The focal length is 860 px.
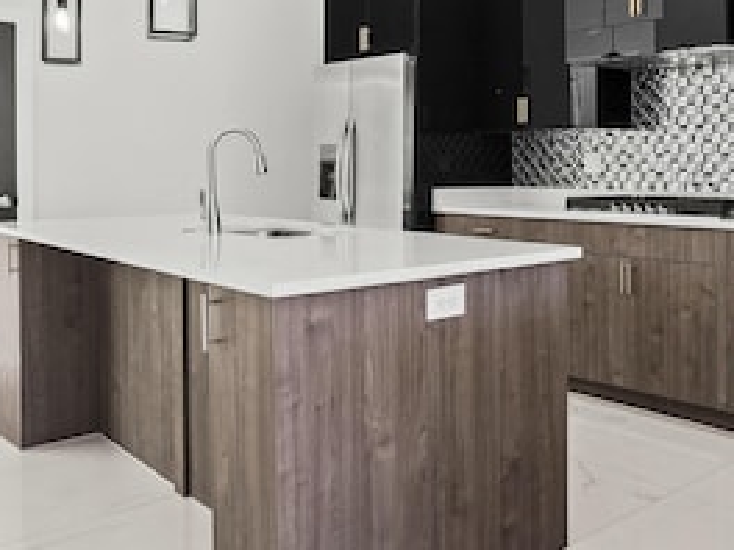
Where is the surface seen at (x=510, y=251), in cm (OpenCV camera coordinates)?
(41, -7, 240)

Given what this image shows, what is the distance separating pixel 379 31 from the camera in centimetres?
553

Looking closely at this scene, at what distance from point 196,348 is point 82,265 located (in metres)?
0.97

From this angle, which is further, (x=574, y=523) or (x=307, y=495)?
(x=574, y=523)

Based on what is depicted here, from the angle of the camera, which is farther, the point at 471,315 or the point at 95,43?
the point at 95,43

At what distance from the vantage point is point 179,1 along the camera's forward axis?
3144mm

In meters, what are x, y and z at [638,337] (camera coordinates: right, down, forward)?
(1.23, 0.29, 3.79)

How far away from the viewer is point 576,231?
13.3 ft

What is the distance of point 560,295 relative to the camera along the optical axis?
2.51 meters

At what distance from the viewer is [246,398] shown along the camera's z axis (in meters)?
2.16

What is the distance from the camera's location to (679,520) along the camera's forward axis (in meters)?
2.77

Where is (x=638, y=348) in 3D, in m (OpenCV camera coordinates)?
(1.23, 0.34, 3.79)

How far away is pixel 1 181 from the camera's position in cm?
568

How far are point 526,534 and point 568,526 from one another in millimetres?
270

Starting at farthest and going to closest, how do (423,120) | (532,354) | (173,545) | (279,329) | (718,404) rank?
(423,120) > (718,404) > (173,545) > (532,354) > (279,329)

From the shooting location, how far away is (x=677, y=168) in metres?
4.34

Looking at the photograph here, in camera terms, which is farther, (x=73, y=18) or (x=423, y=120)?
(x=423, y=120)

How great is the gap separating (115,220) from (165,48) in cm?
258

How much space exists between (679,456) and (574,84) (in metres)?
2.12

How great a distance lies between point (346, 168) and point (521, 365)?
3.39m

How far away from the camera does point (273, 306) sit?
2.01 metres

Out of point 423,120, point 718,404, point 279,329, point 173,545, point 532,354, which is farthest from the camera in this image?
point 423,120

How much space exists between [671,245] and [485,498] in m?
1.69
